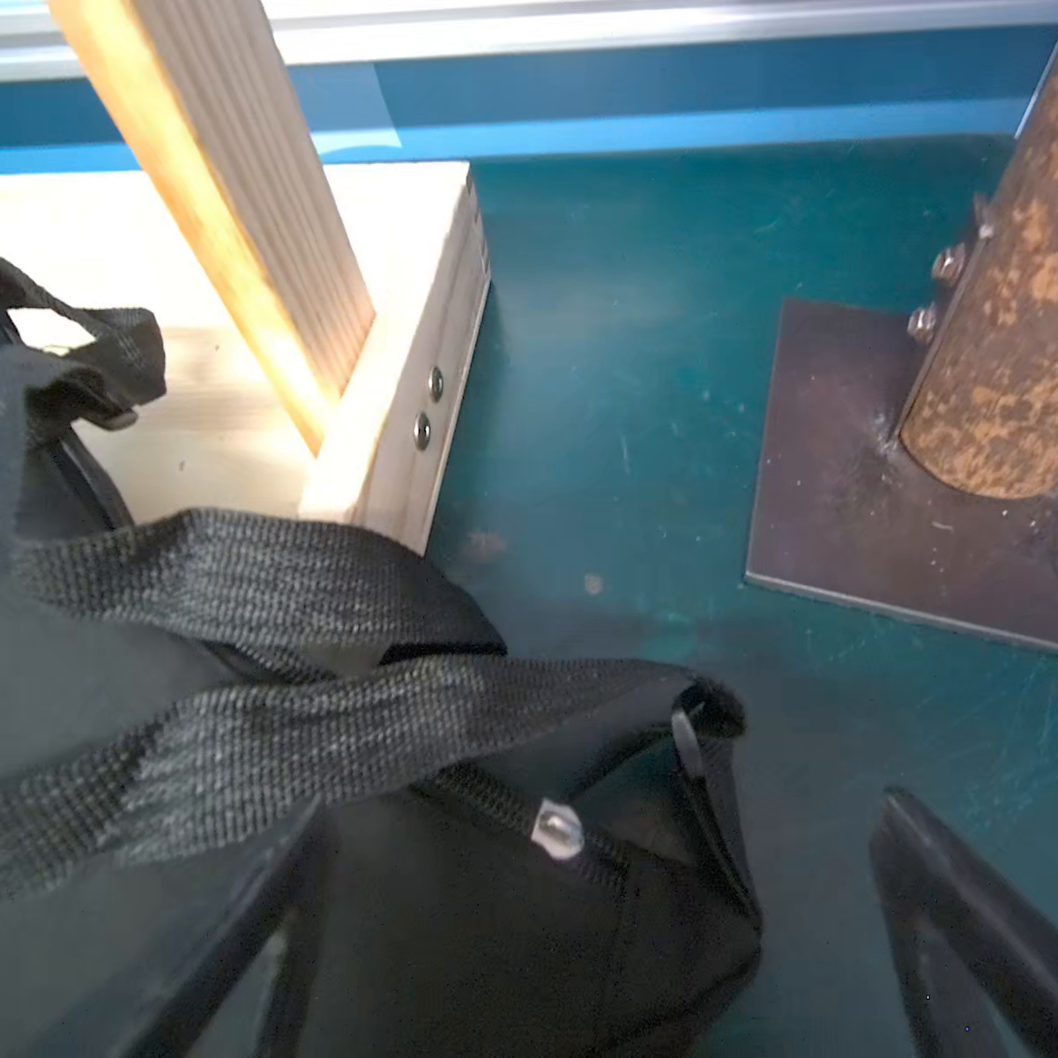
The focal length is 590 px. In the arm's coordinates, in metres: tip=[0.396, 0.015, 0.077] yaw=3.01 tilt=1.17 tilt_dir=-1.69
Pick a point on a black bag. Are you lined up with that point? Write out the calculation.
Black bag: pixel (11, 641)
Where the gripper would land, going straight down: (613, 908)
Offset right in the image ≈ -0.119 m
Offset up in the image ≈ 0.034 m
Image right, in the arm's axes = (cos(yaw), sin(yaw)) = (cos(3.01), sin(3.01)) = (-0.991, 0.131)
Image up, in the arm's axes = (-sin(yaw), cos(yaw)) = (-0.131, -0.991)
Move = offset right × image right + offset up × image up = -0.119 × (-0.991, 0.131) + 0.034 × (-0.131, -0.991) = (0.113, -0.049) m
Target = tip + move = (0.396, 0.015) + (0.113, -0.049) = (0.509, -0.034) m
Length of the move = √(0.113² + (-0.049)²) = 0.123 m
Lined up (within 0.02 m)? 0.123 ≥ 0.02, so no
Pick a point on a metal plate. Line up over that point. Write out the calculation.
Metal plate: pixel (974, 548)
Where the gripper would land, going straight down: (613, 908)
Offset right in the image ≈ 0.124 m
Offset up in the image ≈ 0.097 m
Image right, in the arm's axes = (cos(yaw), sin(yaw)) = (cos(3.01), sin(3.01)) = (-0.991, 0.131)
Image up, in the arm's axes = (-sin(yaw), cos(yaw)) = (-0.131, -0.991)
Move = offset right × image right + offset up × image up = 0.124 × (-0.991, 0.131) + 0.097 × (-0.131, -0.991) = (-0.136, -0.080) m
Target = tip + move = (0.396, 0.015) + (-0.136, -0.080) = (0.260, -0.065) m
Length of the move = √((-0.136)² + (-0.080)²) = 0.158 m
Lined up before the move (within 0.02 m)? 0.158 ≥ 0.02, so no
